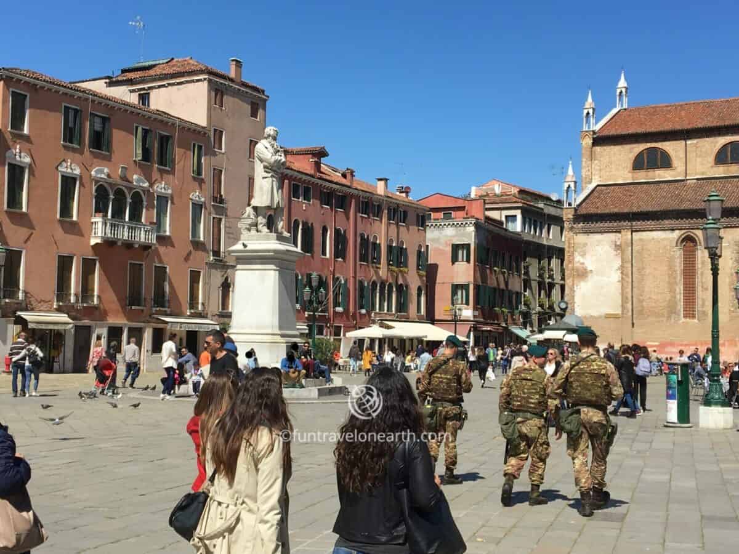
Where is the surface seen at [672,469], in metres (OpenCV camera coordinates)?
(4.05, 2.58, 11.94)

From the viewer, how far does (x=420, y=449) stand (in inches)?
150

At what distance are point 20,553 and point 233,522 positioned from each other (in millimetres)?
1049

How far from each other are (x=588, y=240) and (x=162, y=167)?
88.0 feet

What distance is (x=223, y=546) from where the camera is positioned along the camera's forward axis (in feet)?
13.7

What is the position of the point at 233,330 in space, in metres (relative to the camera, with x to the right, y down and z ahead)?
(-3.26, 1.28, 21.39)

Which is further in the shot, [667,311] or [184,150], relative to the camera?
[667,311]

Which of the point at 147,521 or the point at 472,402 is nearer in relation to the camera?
the point at 147,521

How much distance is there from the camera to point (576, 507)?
352 inches

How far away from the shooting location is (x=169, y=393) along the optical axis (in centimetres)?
2294

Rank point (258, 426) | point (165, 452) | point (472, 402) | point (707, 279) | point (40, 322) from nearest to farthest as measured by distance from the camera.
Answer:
point (258, 426)
point (165, 452)
point (472, 402)
point (40, 322)
point (707, 279)

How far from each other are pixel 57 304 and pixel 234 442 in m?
34.6

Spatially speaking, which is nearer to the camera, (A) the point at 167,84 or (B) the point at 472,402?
(B) the point at 472,402

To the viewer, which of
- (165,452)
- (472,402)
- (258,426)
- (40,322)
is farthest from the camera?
(40,322)

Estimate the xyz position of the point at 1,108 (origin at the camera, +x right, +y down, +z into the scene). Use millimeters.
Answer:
(-14327, -6558, 34719)

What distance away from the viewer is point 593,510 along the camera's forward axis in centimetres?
853

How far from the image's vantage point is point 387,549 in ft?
12.4

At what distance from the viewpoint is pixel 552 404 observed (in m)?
8.88

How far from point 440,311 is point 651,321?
16.3 m

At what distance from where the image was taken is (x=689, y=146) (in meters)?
55.8

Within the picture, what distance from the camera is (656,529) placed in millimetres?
7918

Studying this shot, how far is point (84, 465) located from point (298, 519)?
13.6ft

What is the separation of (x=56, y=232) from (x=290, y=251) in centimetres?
1933
